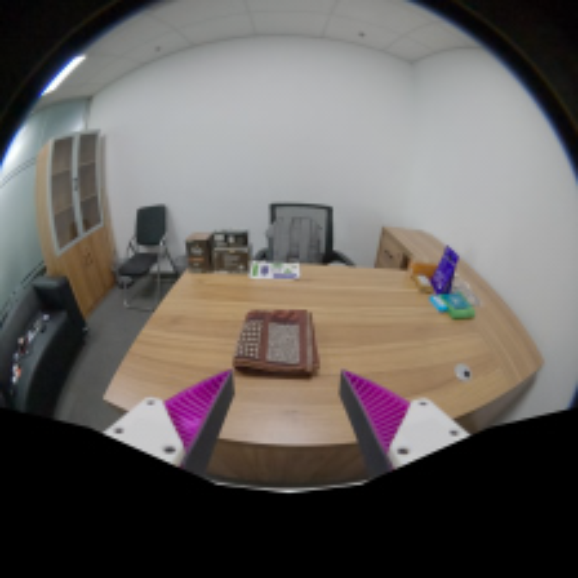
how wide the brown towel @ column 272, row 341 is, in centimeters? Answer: 17.5
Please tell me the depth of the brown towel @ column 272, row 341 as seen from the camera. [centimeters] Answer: 51.8
